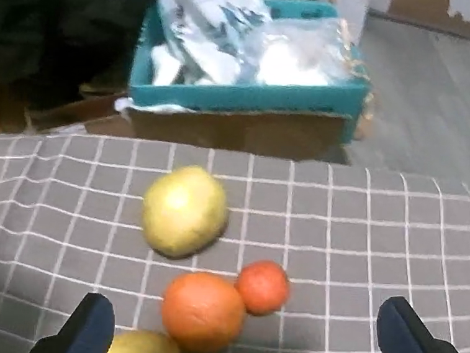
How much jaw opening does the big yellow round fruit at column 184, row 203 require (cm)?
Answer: 8 cm or so.
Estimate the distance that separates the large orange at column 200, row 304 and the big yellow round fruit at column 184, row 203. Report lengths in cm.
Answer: About 8 cm, straight-line.
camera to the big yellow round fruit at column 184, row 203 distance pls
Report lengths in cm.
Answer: Roughly 30 cm from the viewpoint.
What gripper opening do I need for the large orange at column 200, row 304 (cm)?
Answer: I'd say 6 cm.
